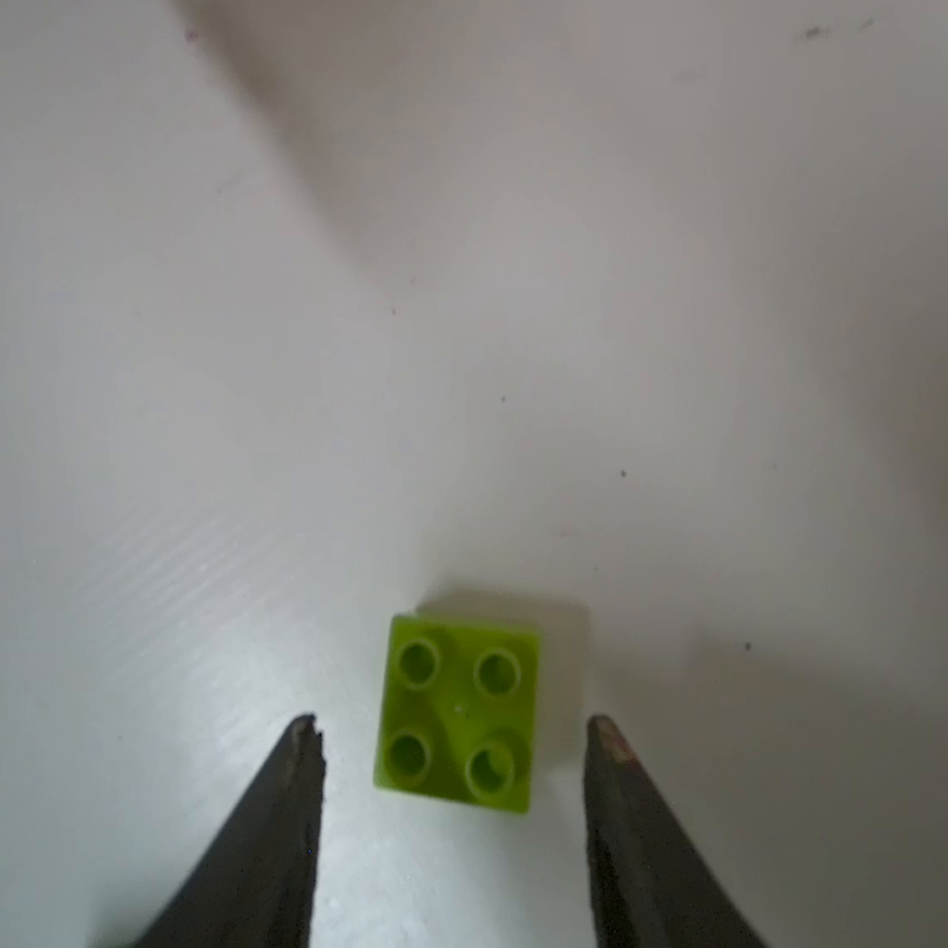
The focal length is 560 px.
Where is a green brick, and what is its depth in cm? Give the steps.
Pixel: (463, 666)
Opposite edges: (382, 704), (533, 720)
Span in pixels = √((533 − 382)² + (720 − 704)²) = 152 px
True span ≈ 3.1 cm
Depth = focal length × true span / span in pixels = 560 × 3.1 / 152 = 11.4 cm
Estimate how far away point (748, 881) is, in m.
0.12
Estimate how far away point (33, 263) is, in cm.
16.9
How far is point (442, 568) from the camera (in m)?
0.14
